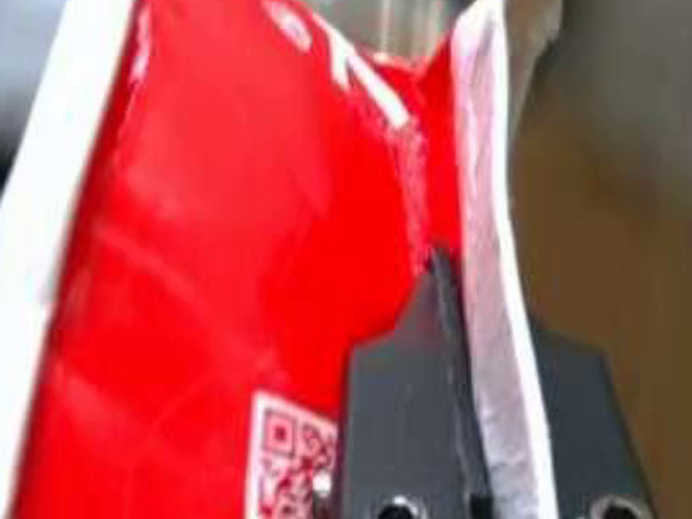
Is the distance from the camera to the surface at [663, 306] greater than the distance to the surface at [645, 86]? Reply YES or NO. NO.
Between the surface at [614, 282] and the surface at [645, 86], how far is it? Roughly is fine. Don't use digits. Thirty-five centimetres.
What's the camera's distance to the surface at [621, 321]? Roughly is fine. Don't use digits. Forty-six centimetres.
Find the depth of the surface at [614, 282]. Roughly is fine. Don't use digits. Forty-six centimetres.
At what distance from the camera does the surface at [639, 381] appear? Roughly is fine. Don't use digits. Forty-nine centimetres.
